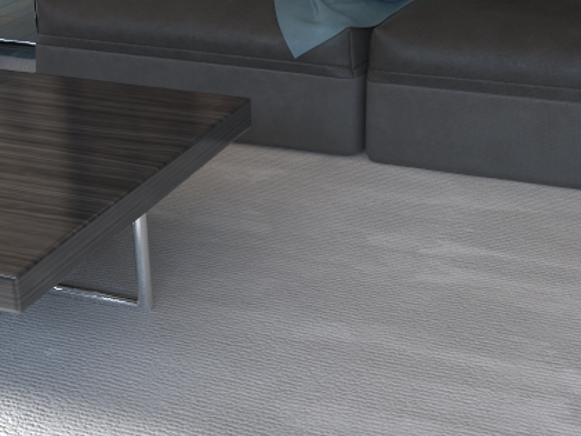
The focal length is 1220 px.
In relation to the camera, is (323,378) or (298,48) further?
(298,48)

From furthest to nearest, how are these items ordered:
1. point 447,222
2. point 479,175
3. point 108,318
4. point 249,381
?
point 479,175, point 447,222, point 108,318, point 249,381

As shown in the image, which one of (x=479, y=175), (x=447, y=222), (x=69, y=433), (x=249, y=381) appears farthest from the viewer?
(x=479, y=175)

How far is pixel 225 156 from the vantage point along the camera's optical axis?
3.22 metres

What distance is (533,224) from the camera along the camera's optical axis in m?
2.78

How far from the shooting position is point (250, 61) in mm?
3173

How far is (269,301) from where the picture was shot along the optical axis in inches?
97.8

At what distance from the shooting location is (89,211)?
2160mm

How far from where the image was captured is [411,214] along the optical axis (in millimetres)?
2855

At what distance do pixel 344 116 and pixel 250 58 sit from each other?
29 centimetres

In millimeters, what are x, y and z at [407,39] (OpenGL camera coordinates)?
(288, 439, -2989)

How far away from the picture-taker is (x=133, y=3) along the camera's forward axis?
3.31 m

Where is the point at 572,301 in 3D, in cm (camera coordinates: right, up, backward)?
(56, -17, -246)

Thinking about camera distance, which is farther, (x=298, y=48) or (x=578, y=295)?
(x=298, y=48)

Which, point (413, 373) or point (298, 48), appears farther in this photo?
point (298, 48)

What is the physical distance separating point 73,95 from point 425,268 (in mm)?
870

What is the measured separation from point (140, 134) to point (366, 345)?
633 millimetres

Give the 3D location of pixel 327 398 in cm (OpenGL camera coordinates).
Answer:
(7, -32, -218)

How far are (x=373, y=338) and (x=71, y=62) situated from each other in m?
1.46

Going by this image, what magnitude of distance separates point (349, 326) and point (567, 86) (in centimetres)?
88

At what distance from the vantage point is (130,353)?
90.9 inches

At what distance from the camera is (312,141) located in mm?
3188

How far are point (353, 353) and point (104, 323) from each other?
0.50m
